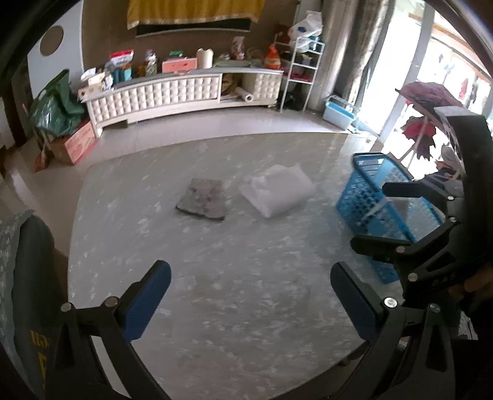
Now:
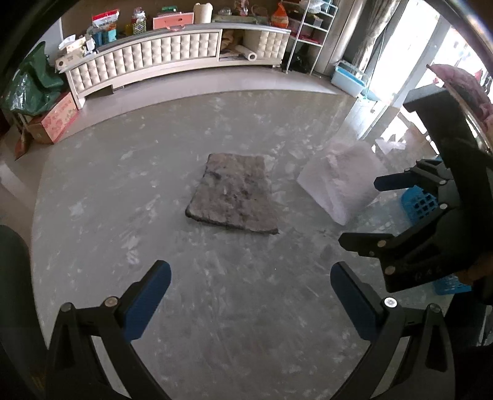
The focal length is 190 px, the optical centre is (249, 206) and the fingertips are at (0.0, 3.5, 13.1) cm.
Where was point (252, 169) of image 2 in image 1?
[214, 186]
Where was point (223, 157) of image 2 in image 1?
[200, 180]
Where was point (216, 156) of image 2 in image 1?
[197, 180]
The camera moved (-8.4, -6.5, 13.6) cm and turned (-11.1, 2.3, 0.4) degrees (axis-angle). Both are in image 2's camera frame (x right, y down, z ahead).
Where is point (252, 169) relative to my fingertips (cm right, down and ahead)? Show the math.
In image 1: (214, 186)
Lens distortion: small
With the camera's turn undone = (214, 186) rotated by (11.1, -2.3, -0.4) degrees = (204, 147)
Disparity in x = 204 − 252 = -48 px
Pixels from centre = 204 − 249 = -45 px
Depth = (focal length × move right − pixels from centre × move ahead) / disparity = (190 × (-8.4) − (-45) × 13.6) / (-48) = (-1596 − (-612)) / (-48) = -984 / (-48) = 20.5 cm
Right of the camera = (x − centre x) × depth / focal length = (252 − 249) × 20.5 / 190 = 0.3 cm
Down from the camera = (y − centre y) × depth / focal length = (169 − 206) × 20.5 / 190 = -4.0 cm
Offset = (right, down, depth) − fingertips = (0.3, -4.0, 20.5) − (0.0, 3.5, 13.1) = (0.3, -7.5, 7.4) cm
Is that point where the fingertips would close? no
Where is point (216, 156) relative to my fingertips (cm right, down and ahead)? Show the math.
In image 1: (197, 180)
Lens distortion: too large to triangulate
Depth by eye ≈ 20.6 cm
Right of the camera ≈ -3.7 cm
Down from the camera ≈ -5.6 cm
Offset = (right, down, depth) − fingertips = (-3.7, -5.6, 20.6) − (0.0, 3.5, 13.1) = (-3.7, -9.1, 7.5) cm
Is that point where the fingertips would close? no
